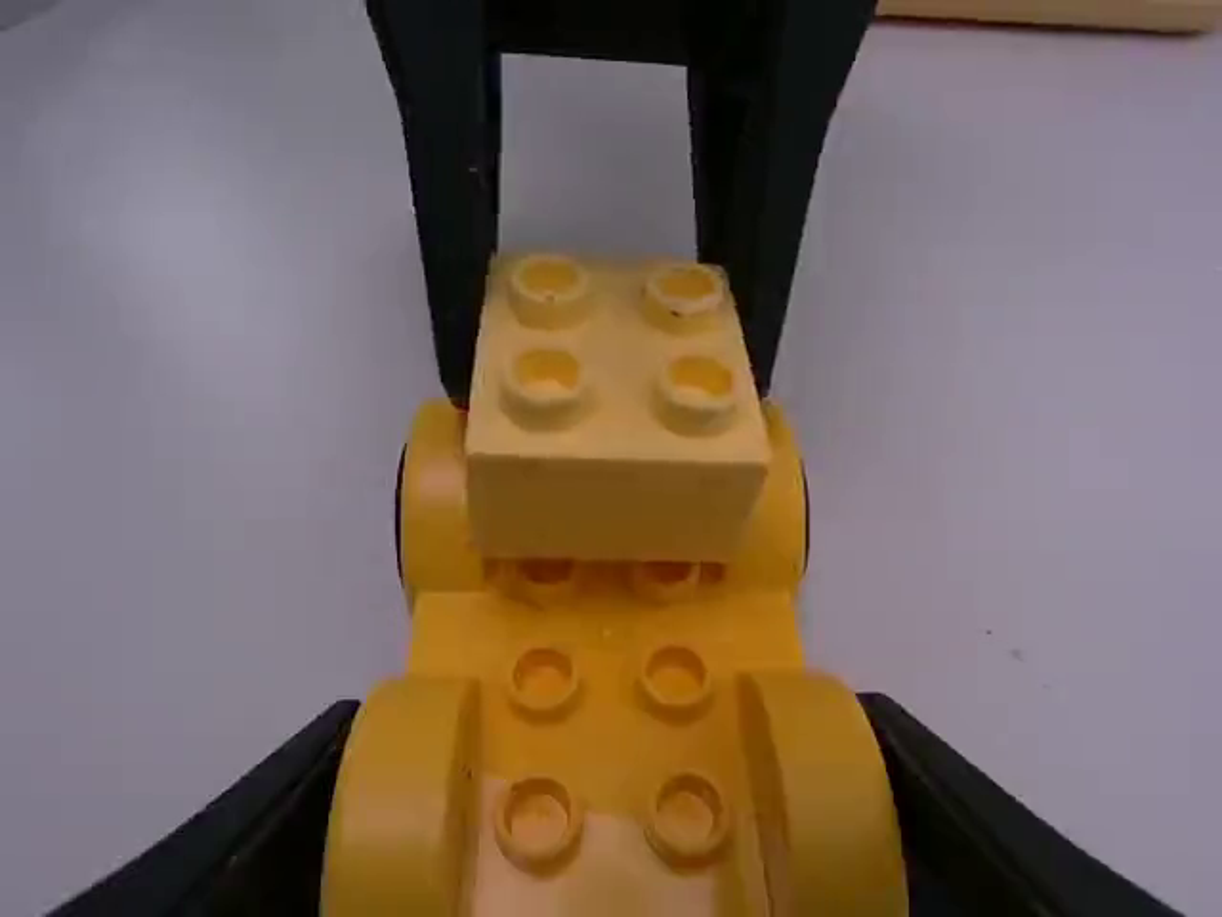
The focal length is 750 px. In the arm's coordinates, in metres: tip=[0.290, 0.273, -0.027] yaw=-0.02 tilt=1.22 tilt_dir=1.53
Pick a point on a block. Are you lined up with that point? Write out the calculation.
Block: pixel (615, 440)
Where the gripper would land if lowered vertically: (618, 741)
Offset right in the picture ≈ -0.001 m
Offset up in the picture ≈ 0.017 m
Picture right, in the arm's axes = (cos(yaw), sin(yaw)) = (cos(-0.02), sin(-0.02)) = (1.000, -0.020)
Picture up, in the arm's axes = (-sin(yaw), cos(yaw)) = (0.020, 1.000)
Move = offset right × picture right + offset up × picture up = -0.001 × (1.000, -0.020) + 0.017 × (0.020, 1.000) = (-0.001, 0.017) m
New position = tip + move = (0.290, 0.273) + (-0.001, 0.017) = (0.289, 0.290) m
Length of the move = √((-0.001)² + 0.017²) = 0.017 m
Lined up (within 0.02 m)? 0.017 < 0.02, so yes
